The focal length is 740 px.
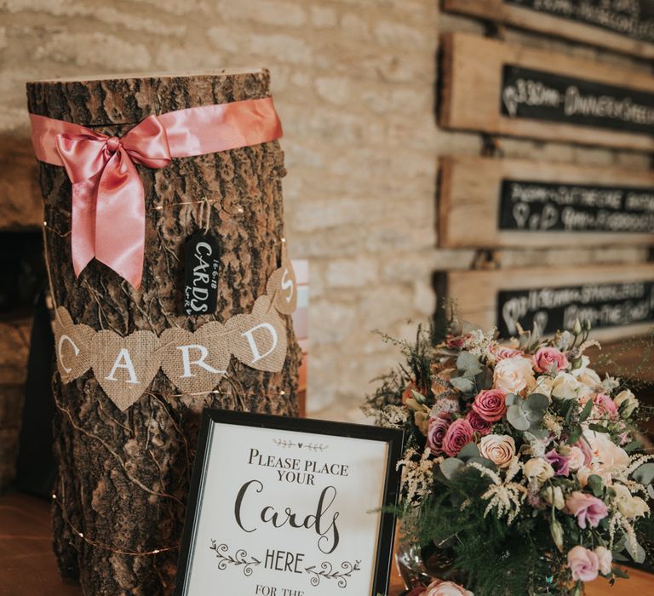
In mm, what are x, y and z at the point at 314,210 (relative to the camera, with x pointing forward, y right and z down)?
(2443, -41, -287)

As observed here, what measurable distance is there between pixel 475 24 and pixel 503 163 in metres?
0.56

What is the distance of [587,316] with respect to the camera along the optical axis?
3402 millimetres

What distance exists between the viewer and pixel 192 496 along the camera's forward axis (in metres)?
1.05

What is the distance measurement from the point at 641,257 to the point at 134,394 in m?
3.45

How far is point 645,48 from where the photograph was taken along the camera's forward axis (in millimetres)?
3752

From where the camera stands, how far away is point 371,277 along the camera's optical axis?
2.64 m

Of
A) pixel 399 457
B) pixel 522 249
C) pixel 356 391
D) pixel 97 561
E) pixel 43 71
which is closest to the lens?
pixel 399 457

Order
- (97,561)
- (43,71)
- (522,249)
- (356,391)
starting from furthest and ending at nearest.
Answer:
(522,249)
(356,391)
(43,71)
(97,561)

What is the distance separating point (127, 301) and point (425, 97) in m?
1.93

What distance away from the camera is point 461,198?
2846mm

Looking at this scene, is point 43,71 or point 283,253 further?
point 43,71

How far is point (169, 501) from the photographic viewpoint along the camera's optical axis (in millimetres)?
1145

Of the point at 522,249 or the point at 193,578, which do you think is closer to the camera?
the point at 193,578

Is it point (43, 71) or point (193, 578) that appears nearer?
point (193, 578)

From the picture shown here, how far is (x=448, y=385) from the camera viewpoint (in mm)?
1043

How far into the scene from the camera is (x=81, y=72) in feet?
6.01

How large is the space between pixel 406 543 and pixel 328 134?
1.64 meters

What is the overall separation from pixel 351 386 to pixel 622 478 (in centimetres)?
167

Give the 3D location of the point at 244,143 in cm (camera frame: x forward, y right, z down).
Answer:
(113, -13, -24)

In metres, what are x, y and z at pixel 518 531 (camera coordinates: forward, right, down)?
(0.91, 0.23, 0.29)

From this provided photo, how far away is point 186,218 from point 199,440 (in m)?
0.33

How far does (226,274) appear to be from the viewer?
1140 mm
